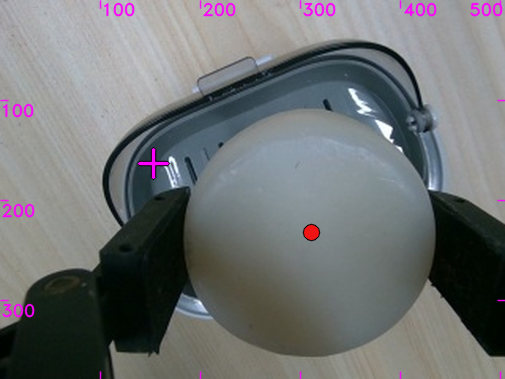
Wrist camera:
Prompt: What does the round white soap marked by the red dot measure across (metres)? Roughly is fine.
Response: About 0.06 m, judging by the image.

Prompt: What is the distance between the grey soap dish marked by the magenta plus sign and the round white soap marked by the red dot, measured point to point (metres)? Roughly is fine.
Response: approx 0.10 m

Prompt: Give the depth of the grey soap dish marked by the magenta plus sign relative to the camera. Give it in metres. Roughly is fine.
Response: It's roughly 0.15 m from the lens.

